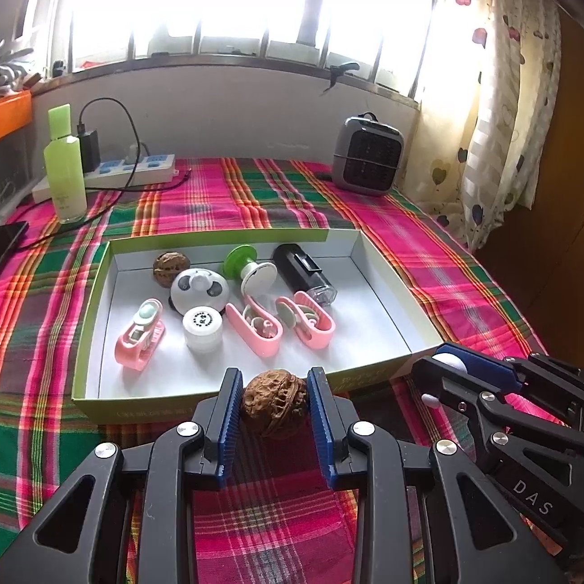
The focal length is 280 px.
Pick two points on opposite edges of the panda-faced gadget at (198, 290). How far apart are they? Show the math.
Physical size ≈ 4.6 cm
Endpoints: (169, 293), (229, 288)
Size in pixels = √((229 − 169)² + (293 − 288)²) = 60 px
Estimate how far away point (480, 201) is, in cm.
46.2
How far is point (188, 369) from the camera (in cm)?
17.1
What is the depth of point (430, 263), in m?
0.32
